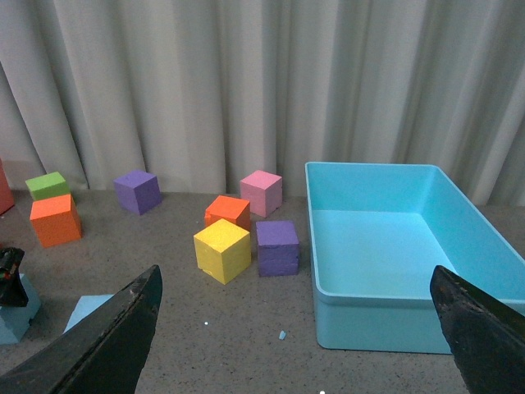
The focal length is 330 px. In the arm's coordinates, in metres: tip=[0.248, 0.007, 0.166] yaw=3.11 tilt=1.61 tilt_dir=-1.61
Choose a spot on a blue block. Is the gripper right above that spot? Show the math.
Blue block: at (15, 318)
Going straight down, the gripper lands: below the image
Offset right in the image ~ -0.317 m
Offset up in the image ~ 0.203 m
Image right, in the arm's axes = (cos(yaw), sin(yaw)) = (cos(3.11), sin(3.11)) = (-1.000, 0.032)
Image up, in the arm's axes = (-sin(yaw), cos(yaw)) = (-0.032, -1.000)
Move = offset right * image right + offset up * image up = -0.317 * (-1.000, 0.032) + 0.203 * (-0.032, -1.000) = (0.311, -0.213) m
New position = tip + move = (0.248, 0.007) + (0.311, -0.213) = (0.559, -0.206) m
Distance to move = sqrt(0.311**2 + (-0.213)**2) = 0.377 m
Lined up (within 0.02 m)? 0.377 >= 0.02, so no
